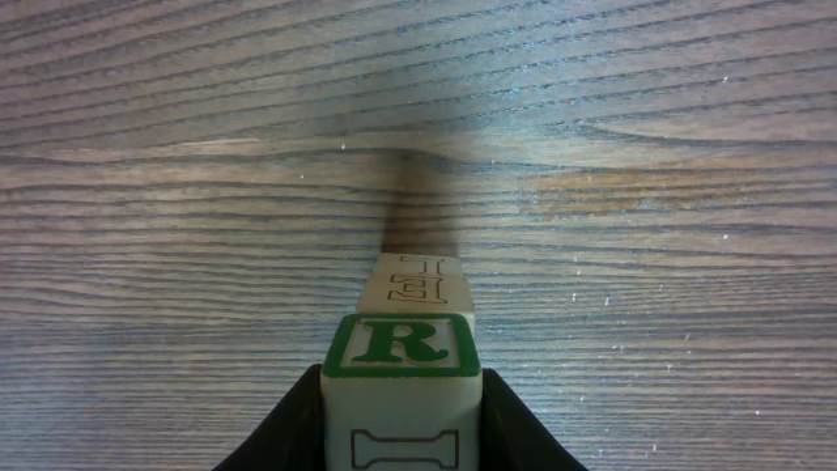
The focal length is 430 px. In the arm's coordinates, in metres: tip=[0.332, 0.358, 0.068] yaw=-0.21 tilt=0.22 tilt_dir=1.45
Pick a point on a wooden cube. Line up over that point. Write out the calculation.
Wooden cube: pixel (416, 283)
Spot straight below the gripper: (414, 389)
Error right in the image ≈ -0.001 m
Error up in the image ≈ 0.014 m
Image right, in the arm's axes = (cos(yaw), sin(yaw)) = (cos(-0.21), sin(-0.21)) = (0.978, -0.208)
Image up, in the arm's axes = (-sin(yaw), cos(yaw)) = (0.208, 0.978)
Move = error right × image right + error up × image up = -0.001 × (0.978, -0.208) + 0.014 × (0.208, 0.978) = (0.002, 0.014) m
Target = tip + move = (0.332, 0.358) + (0.002, 0.014) = (0.334, 0.372) m
Length of the move = √(0.002² + 0.014²) = 0.014 m
Already lined up (within 0.02 m)? 0.014 < 0.02, so yes
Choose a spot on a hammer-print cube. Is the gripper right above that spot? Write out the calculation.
Hammer-print cube: pixel (402, 373)
Spot straight below the gripper: (414, 389)
Error right in the image ≈ -0.002 m
Error up in the image ≈ 0.012 m
Image right, in the arm's axes = (cos(yaw), sin(yaw)) = (cos(-0.21), sin(-0.21)) = (0.978, -0.208)
Image up, in the arm's axes = (-sin(yaw), cos(yaw)) = (0.208, 0.978)
Move = error right × image right + error up × image up = -0.002 × (0.978, -0.208) + 0.012 × (0.208, 0.978) = (0.001, 0.012) m
Target = tip + move = (0.332, 0.358) + (0.001, 0.012) = (0.333, 0.370) m
Length of the move = √(0.001² + 0.012²) = 0.012 m
Lined up (within 0.02 m)? 0.012 < 0.02, so yes
